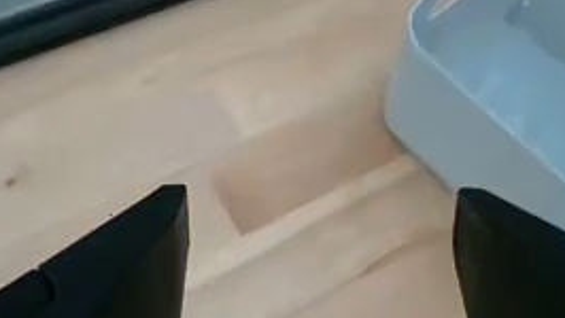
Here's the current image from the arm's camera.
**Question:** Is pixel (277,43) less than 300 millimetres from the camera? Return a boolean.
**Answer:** false

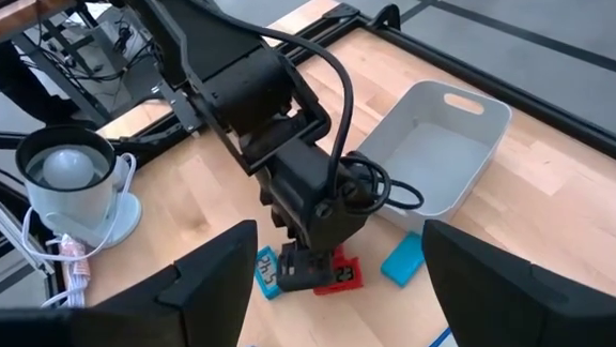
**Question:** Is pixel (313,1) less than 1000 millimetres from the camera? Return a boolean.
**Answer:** true

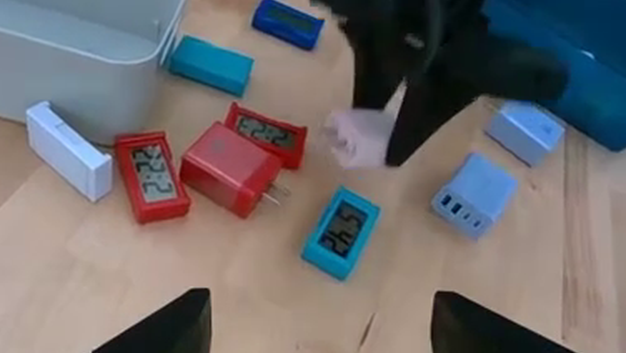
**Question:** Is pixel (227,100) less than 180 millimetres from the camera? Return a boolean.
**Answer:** false

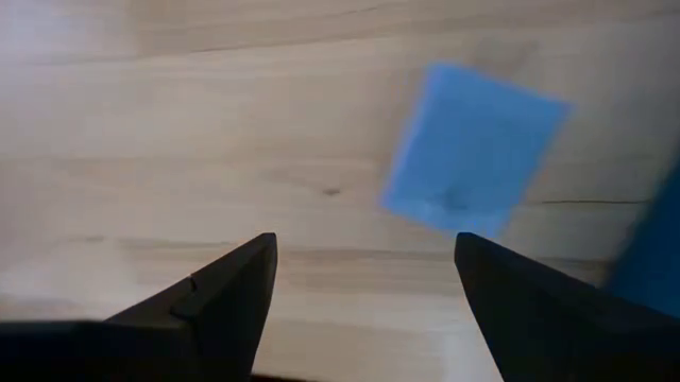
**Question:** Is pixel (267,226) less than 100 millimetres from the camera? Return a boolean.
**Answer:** false

